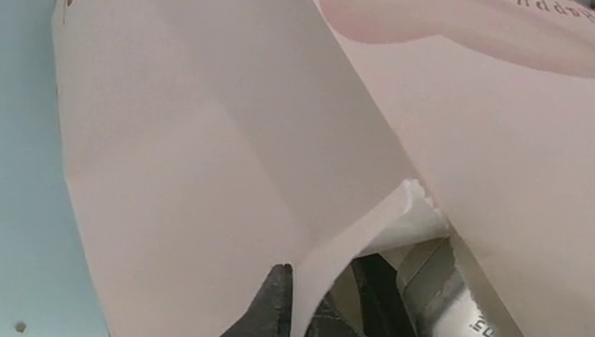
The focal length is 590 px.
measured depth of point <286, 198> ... 13.0 cm
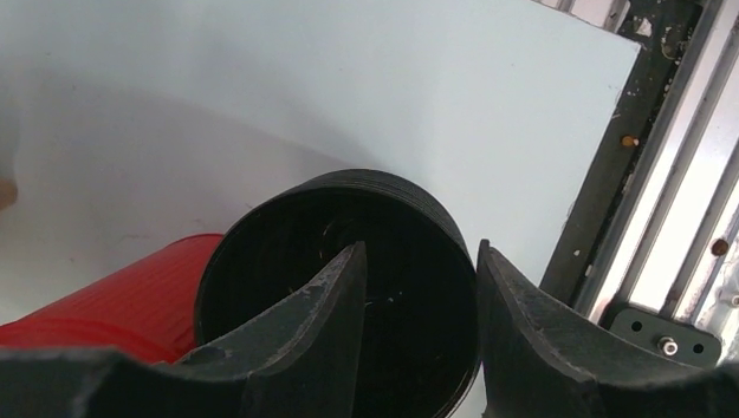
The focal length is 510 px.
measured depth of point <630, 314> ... 28.4 cm
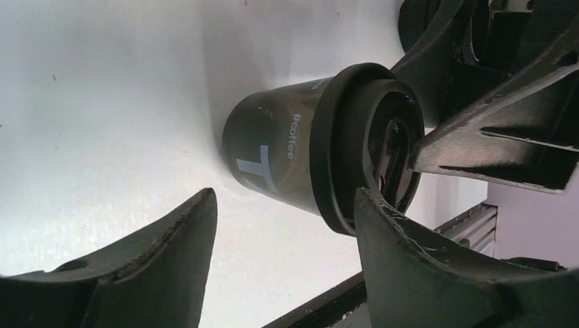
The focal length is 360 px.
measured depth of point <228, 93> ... 23.0 cm
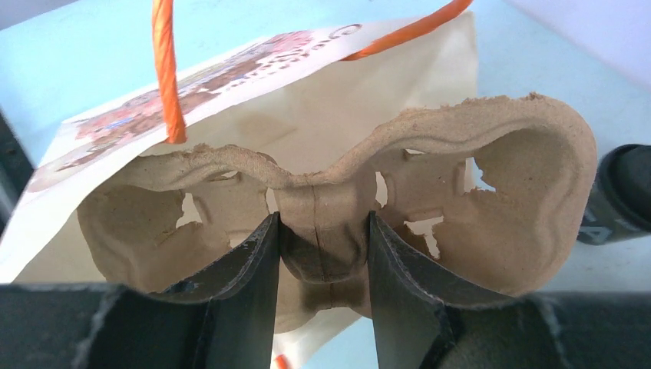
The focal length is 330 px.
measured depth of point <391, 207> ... 14.6 cm
